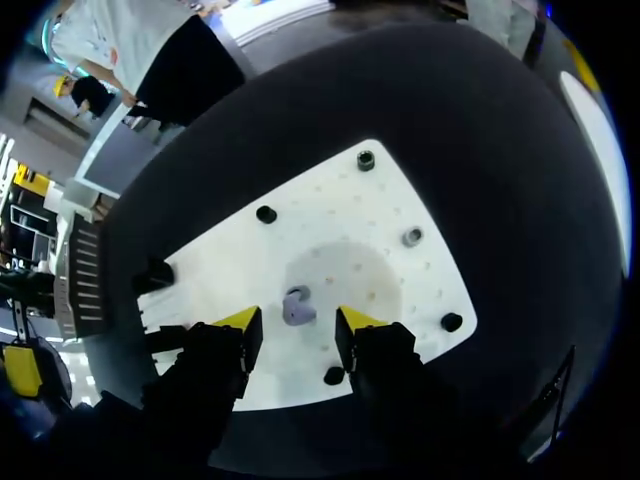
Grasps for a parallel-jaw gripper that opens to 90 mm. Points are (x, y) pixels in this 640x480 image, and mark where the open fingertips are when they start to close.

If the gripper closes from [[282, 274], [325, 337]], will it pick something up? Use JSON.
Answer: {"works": true}

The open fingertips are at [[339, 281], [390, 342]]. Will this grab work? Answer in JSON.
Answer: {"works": false, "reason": "misses"}

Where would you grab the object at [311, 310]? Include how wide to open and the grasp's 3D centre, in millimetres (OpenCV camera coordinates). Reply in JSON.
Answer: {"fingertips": [[286, 328], [320, 285]], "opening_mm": 35, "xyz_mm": [-3, 45, 124]}

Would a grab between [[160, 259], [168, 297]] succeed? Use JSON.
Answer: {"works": true}

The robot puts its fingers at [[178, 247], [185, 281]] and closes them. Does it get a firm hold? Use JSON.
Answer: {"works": false, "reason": "misses"}

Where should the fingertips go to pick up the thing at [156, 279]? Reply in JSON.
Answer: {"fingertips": [[155, 253], [162, 311]]}

